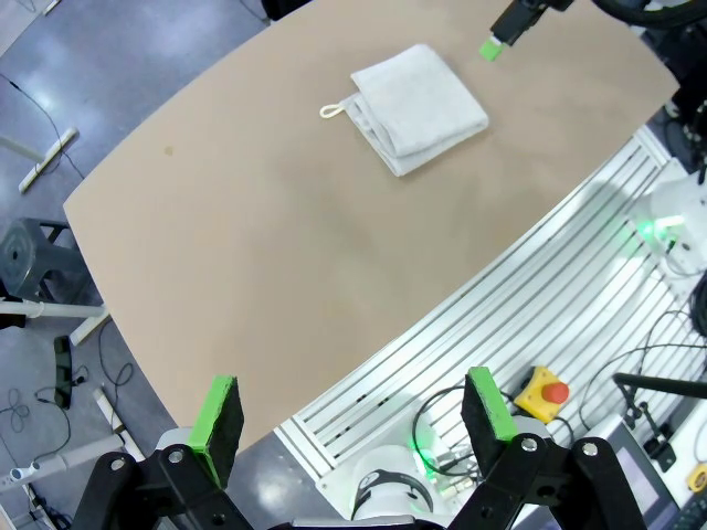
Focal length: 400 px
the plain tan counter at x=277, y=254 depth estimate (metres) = 0.61
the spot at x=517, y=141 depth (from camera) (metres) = 0.60
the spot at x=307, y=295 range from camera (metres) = 0.60
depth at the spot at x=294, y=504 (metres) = 1.40
